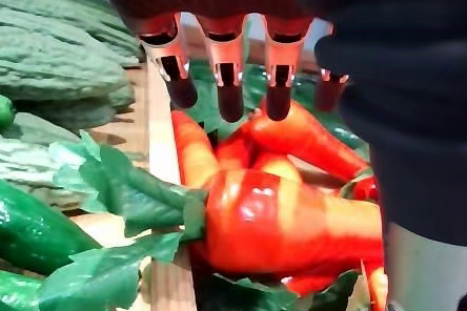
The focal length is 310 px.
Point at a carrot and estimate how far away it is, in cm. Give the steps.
Location: (320, 150)
Opposite edges: (253, 115), (361, 158)
Apparent size = √((361 - 253)² + (158 - 115)²) = 116 px
Physical size ≈ 9.0 cm
Distance = focal length × physical size / apparent size = 310 × 9.0 / 116 = 24.1 cm
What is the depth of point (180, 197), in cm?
12.6
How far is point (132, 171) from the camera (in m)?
0.12
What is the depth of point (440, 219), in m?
0.06
